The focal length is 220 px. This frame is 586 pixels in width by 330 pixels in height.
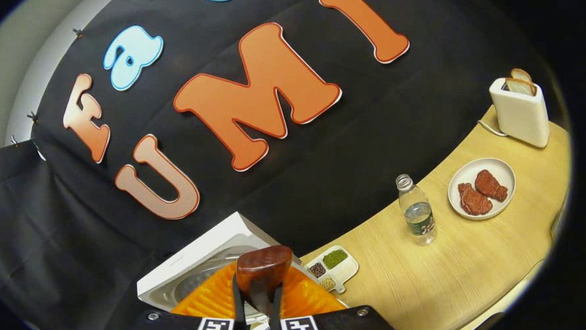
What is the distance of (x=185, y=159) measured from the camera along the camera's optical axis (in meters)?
0.54

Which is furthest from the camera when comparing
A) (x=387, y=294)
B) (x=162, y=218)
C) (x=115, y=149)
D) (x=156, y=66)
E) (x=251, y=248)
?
(x=162, y=218)

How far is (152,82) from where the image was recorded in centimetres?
45.2

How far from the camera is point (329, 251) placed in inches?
23.54

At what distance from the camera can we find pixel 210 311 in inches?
2.48

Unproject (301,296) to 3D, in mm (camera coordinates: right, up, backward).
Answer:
(8, -72, -83)

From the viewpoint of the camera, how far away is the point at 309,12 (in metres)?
0.42

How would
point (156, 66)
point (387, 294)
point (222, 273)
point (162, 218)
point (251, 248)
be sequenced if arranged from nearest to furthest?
1. point (222, 273)
2. point (251, 248)
3. point (387, 294)
4. point (156, 66)
5. point (162, 218)

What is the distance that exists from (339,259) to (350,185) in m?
0.25

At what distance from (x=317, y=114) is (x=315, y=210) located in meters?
0.32

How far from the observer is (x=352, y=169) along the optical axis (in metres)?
0.59

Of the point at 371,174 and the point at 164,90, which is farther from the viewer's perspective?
the point at 371,174

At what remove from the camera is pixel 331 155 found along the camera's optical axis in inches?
22.39

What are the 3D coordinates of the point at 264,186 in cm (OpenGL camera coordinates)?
(-8.2, -7.1, -59.0)

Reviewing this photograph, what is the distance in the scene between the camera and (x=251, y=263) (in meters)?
0.09

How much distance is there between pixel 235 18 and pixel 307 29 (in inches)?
7.59

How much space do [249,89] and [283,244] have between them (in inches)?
22.31

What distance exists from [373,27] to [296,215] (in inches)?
26.85

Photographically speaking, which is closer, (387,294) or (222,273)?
(222,273)

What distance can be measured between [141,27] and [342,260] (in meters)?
1.01

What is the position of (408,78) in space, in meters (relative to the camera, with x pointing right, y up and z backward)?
(0.357, 0.284, -0.500)

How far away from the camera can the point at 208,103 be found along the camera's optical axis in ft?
1.59

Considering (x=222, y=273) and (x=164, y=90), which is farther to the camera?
(x=164, y=90)
